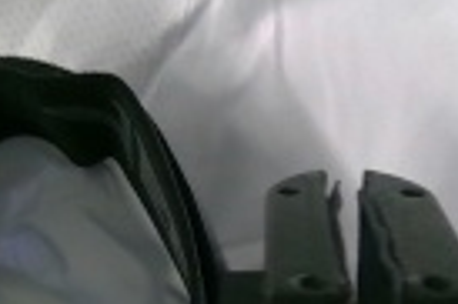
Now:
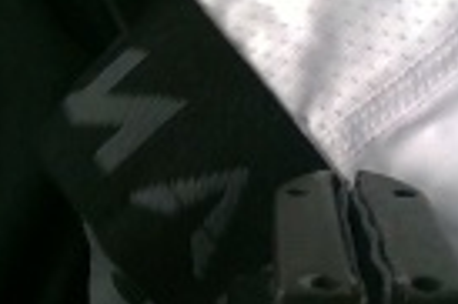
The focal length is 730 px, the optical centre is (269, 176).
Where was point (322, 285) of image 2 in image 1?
on the gripper
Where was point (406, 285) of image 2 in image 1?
on the gripper
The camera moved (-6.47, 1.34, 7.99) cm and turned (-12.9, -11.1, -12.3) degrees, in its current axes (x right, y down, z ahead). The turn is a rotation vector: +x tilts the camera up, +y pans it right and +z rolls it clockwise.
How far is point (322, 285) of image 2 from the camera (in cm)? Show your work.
Match in image 1: it moves with the camera, so can't triangulate
Depth by eye ≈ 8.1 cm
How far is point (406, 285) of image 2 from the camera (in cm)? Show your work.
Match in image 1: it moves with the camera, so can't triangulate
Depth by eye ≈ 7.7 cm
